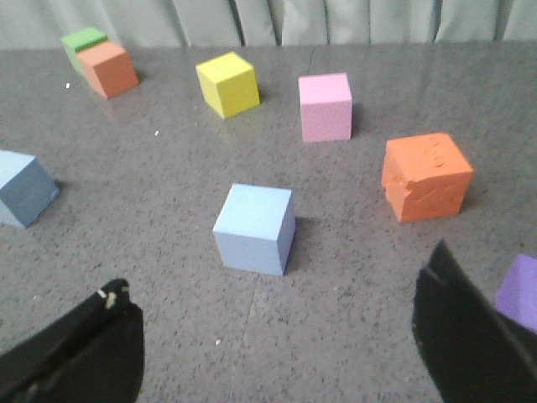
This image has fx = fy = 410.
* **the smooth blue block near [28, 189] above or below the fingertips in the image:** above
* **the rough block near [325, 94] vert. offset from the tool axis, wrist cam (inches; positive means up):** +0.3
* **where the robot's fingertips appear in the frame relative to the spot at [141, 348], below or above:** above
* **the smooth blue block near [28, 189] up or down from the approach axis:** down
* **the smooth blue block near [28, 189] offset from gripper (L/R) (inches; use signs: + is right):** -10.7
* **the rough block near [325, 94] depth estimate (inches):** 19.4
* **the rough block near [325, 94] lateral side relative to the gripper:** right
